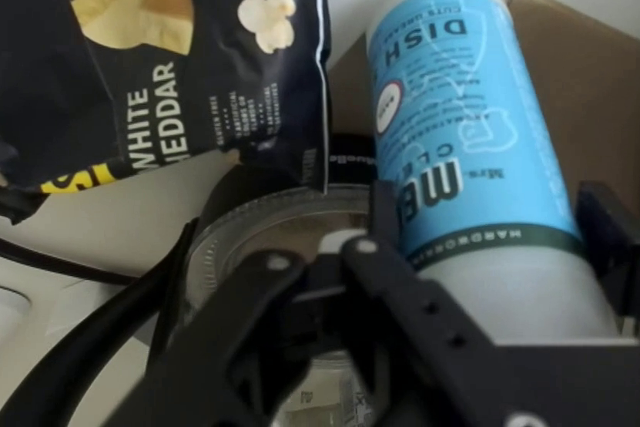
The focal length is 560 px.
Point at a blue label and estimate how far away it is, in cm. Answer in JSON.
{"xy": [467, 162], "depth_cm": 15.9}
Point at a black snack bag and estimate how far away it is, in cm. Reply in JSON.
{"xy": [108, 27], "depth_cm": 19.1}
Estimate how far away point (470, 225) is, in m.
0.15
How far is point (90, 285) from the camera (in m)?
0.35
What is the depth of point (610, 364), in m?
0.09
